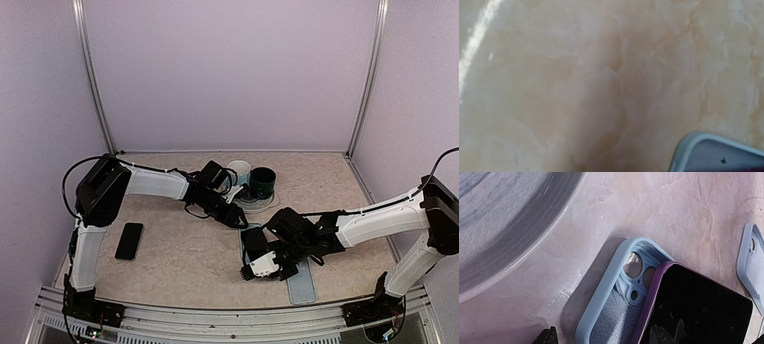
The fingertips would draw even with the light blue phone case at pixel (615, 308) after a forward move of 2 centimetres.
The side-to-side move that centers the gripper on the purple-edged phone at pixel (701, 317) is 7 centimetres to the right.
